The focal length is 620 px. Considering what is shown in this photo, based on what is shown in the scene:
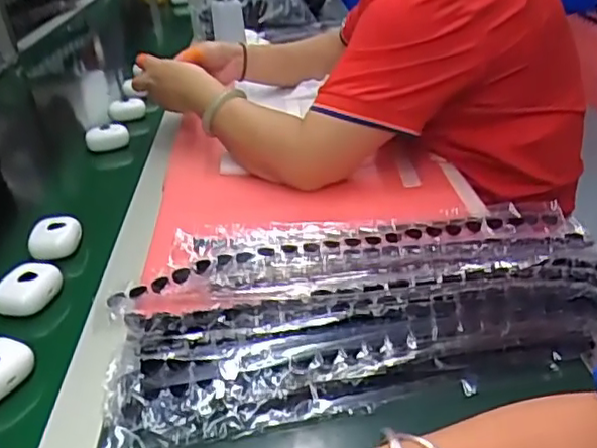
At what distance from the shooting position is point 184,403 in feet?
1.39

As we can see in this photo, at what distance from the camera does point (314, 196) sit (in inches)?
27.31

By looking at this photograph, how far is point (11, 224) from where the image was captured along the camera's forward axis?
1063 mm

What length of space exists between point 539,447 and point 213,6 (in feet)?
3.34

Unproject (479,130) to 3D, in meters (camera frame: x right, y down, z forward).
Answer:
(0.212, -0.109, 0.715)

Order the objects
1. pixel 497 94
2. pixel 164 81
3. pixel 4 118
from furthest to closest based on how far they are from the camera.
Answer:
pixel 4 118
pixel 164 81
pixel 497 94

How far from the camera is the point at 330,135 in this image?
2.239 ft

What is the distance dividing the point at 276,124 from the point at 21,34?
3.981 feet

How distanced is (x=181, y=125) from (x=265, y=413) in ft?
1.79

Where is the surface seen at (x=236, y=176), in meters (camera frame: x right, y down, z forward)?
(-0.074, -0.057, 0.746)

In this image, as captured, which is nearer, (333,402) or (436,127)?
(333,402)

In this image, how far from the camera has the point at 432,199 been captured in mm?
688

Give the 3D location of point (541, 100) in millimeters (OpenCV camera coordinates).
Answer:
(289, -147, 723)

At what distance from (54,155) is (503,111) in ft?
3.56

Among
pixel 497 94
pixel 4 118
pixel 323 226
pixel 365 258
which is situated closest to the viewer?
pixel 365 258

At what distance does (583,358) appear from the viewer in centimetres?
45.2

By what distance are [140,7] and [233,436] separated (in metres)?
2.44

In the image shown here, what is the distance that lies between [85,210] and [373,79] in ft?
3.42

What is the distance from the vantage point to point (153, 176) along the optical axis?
2.640 feet

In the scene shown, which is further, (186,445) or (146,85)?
(146,85)

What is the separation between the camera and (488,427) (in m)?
0.30

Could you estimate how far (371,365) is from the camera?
441 mm

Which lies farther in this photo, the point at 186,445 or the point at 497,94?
the point at 497,94
